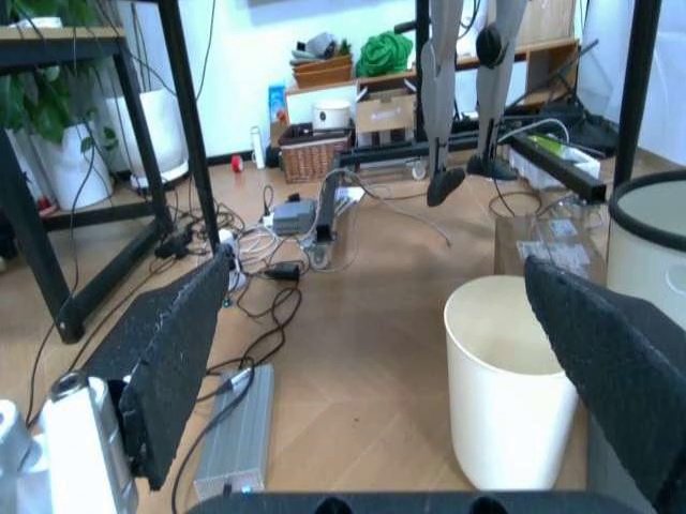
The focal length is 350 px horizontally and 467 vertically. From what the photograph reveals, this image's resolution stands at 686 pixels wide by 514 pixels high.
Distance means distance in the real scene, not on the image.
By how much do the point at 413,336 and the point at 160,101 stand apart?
2120mm

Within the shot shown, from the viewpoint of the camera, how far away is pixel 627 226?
0.40 metres

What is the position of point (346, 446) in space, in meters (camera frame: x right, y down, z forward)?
(0.015, 0.307, 0.753)

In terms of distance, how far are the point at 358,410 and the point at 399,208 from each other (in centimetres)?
98.5

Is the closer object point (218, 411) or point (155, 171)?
point (218, 411)

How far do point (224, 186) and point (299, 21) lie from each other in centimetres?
99.1

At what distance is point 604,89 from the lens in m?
1.88

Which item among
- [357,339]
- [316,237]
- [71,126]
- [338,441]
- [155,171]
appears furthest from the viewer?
[71,126]

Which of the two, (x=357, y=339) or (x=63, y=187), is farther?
(x=63, y=187)

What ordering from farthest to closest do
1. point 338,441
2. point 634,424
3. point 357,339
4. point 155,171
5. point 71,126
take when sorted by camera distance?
point 71,126 → point 155,171 → point 357,339 → point 338,441 → point 634,424

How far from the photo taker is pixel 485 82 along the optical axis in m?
1.17

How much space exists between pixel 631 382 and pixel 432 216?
1515 mm

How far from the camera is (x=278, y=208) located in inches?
64.71

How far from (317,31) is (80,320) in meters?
1.93

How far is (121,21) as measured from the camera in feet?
7.47

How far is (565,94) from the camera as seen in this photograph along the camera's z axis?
205.3 centimetres

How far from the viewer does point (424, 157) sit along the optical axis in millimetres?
1862

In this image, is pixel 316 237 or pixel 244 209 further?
pixel 244 209

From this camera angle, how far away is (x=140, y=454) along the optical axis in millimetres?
71

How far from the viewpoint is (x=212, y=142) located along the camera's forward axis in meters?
2.68

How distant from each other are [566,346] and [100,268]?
1.94 metres

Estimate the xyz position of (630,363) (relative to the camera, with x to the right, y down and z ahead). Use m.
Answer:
(0.069, 0.019, 0.081)

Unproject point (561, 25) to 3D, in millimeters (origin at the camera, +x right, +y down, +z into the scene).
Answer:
(1302, -1030, 2014)
